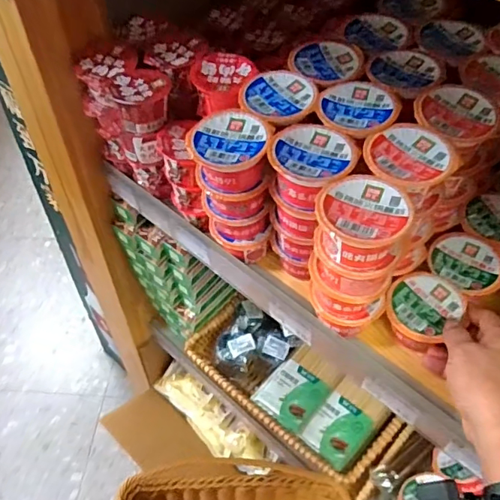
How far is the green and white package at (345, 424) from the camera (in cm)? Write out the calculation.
Opposite edges: (370, 394), (320, 456)
True size ≈ 12.3 cm
Apparent size = sqrt((370 - 320)^2 + (456 - 394)^2) = 80 px
Focal length ≈ 490 px
Distance from the camera = focal length * true size / apparent size = 490 * 12.3 / 80 = 75.3 cm
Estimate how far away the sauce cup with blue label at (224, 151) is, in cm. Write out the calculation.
Opposite edges: (187, 137), (271, 137)
True size ≈ 7.9 cm
Apparent size = 271 - 187 = 84 px
Distance from the camera = focal length * true size / apparent size = 490 * 7.9 / 84 = 46.1 cm
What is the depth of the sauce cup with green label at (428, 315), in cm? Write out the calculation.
Opposite edges: (447, 281), (399, 341)
True size ≈ 7.7 cm
Apparent size = sqrt((447 - 399)^2 + (341 - 281)^2) = 77 px
Distance from the camera = focal length * true size / apparent size = 490 * 7.7 / 77 = 49.0 cm
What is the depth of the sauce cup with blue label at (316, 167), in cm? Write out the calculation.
Opposite edges: (267, 157), (359, 157)
True size ≈ 8.3 cm
Apparent size = 359 - 267 = 92 px
Distance from the camera = focal length * true size / apparent size = 490 * 8.3 / 92 = 44.2 cm
